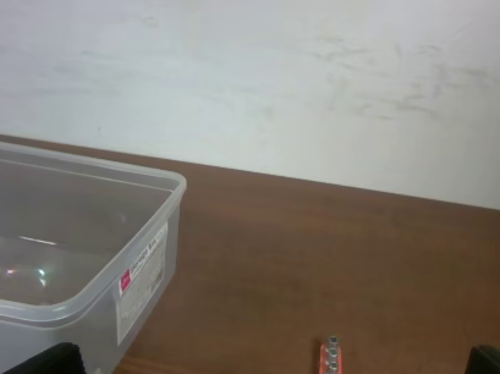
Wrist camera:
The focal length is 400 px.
Sliding the container at [31, 231] straight sideways out of the frame, which way is the longer trip, right or left? -> right
Suppose a robot must pull the container at [31, 231], not push it, so it ends up further off-centre in the image. Which side of the container at [31, 231] should the gripper hold, left or right? -> left
